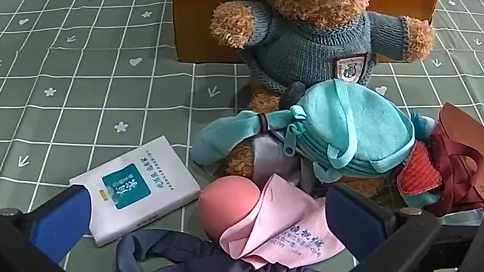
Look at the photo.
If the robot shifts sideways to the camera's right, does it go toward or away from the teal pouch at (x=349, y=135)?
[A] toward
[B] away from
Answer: [A] toward
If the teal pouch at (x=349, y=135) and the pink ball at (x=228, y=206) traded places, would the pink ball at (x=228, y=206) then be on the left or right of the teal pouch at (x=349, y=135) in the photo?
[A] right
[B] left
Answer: [A] right
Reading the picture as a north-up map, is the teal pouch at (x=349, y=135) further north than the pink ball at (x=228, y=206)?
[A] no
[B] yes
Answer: [B] yes
